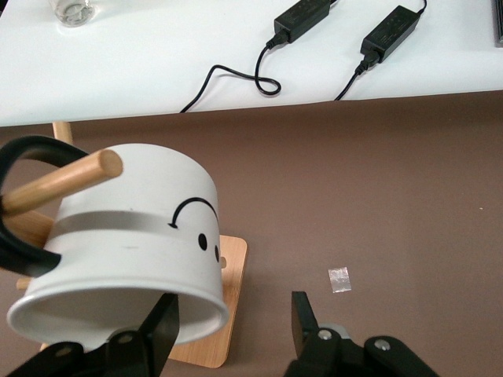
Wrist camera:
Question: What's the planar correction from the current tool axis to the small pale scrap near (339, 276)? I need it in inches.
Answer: 4.7 inches right, 2.6 inches down

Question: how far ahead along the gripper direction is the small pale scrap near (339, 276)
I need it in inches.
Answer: 8.7 inches

